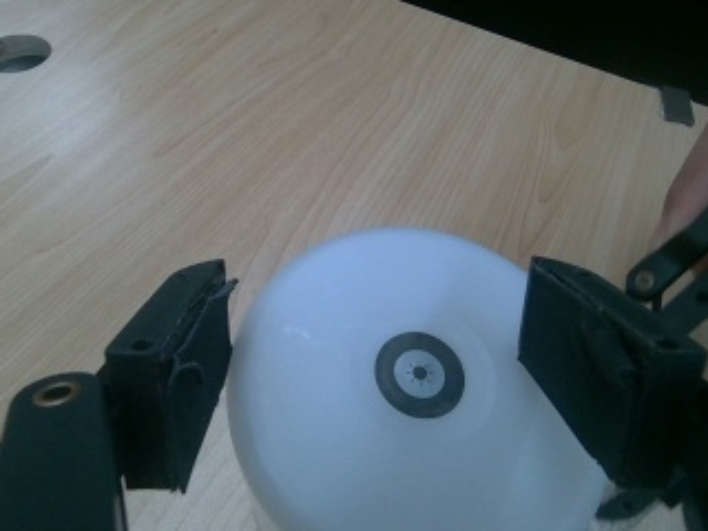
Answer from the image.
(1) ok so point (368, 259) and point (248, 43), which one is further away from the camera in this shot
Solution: Point (248, 43), it's more distant.
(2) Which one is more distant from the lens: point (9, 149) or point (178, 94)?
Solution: Point (178, 94) is the more distant one.
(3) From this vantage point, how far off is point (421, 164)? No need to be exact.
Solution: Close to 32 cm.
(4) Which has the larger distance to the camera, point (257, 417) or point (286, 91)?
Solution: Point (286, 91) is further away.
